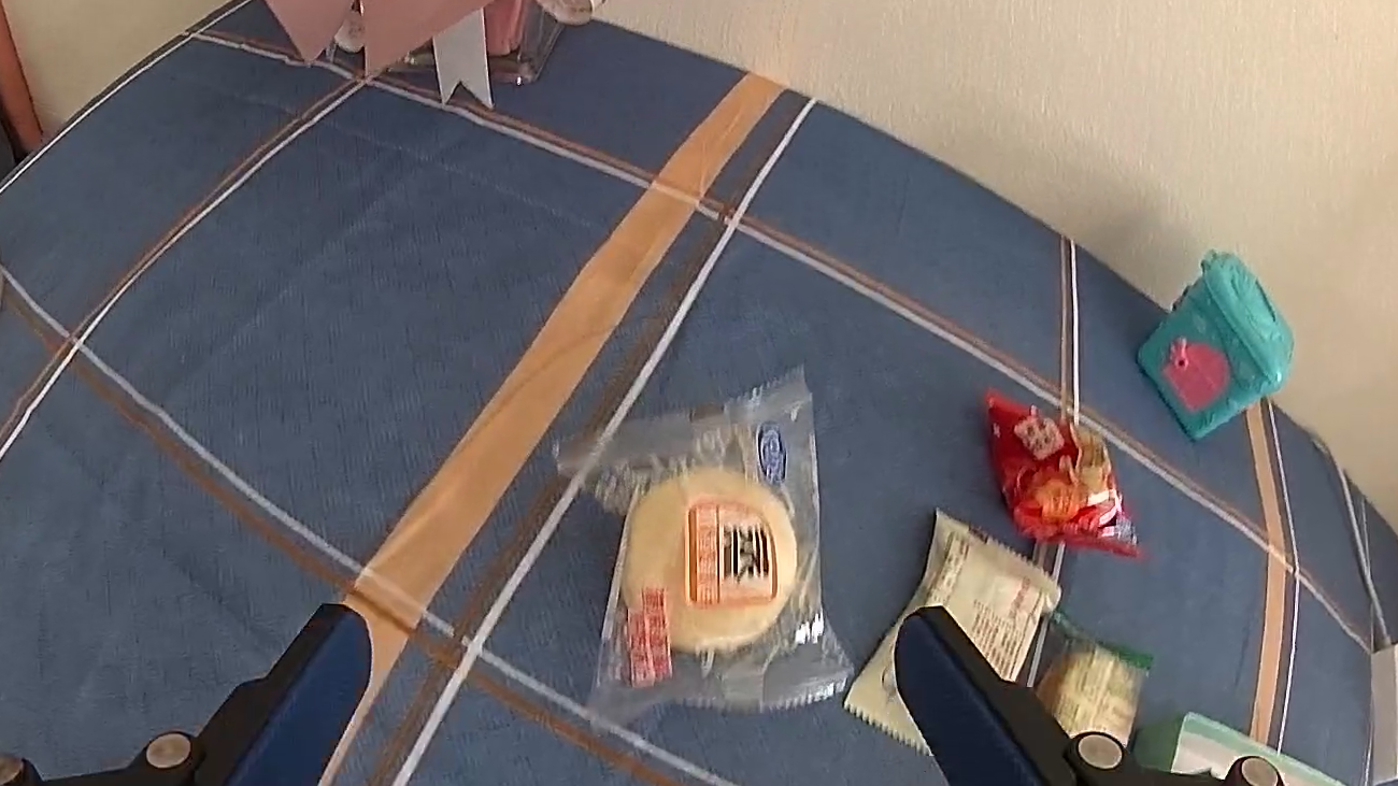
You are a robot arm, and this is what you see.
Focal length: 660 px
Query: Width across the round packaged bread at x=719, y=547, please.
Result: The span of the round packaged bread at x=719, y=547 from edge to edge is 1.9 in.
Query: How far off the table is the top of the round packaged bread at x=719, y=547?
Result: Measured up from the table, the highest point of the round packaged bread at x=719, y=547 is at 2.0 in.
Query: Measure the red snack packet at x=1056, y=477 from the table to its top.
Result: In this pose, the height of the red snack packet at x=1056, y=477 is 1.9 in.
